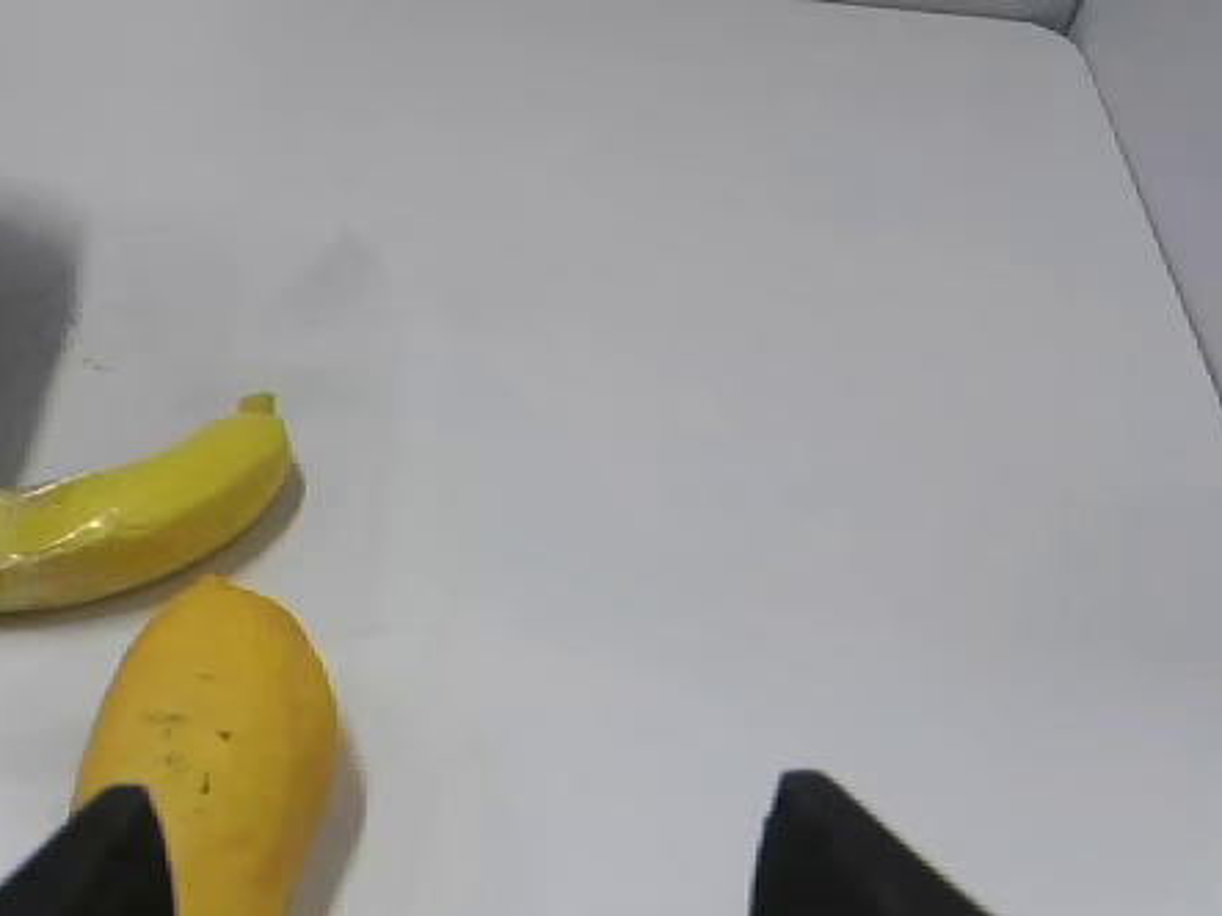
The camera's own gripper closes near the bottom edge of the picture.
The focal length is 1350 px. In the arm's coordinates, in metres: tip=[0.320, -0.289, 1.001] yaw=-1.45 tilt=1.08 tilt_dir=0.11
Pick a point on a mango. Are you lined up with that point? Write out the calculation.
Mango: pixel (219, 776)
Going straight down, the gripper lands: below the image
Offset right in the image ≈ -0.052 m
Offset up in the image ≈ 0.110 m
Image right, in the arm's axes = (cos(yaw), sin(yaw)) = (cos(-1.45), sin(-1.45)) = (0.121, -0.993)
Image up, in the arm's axes = (-sin(yaw), cos(yaw)) = (0.993, 0.121)
Move = offset right · image right + offset up · image up = -0.052 · (0.121, -0.993) + 0.110 · (0.993, 0.121) = (0.103, 0.065) m
New position = tip + move = (0.320, -0.289) + (0.103, 0.065) = (0.423, -0.224) m
Length of the move = √(0.103² + 0.065²) = 0.122 m
Lined up (within 0.02 m)? 0.122 ≥ 0.02, so no
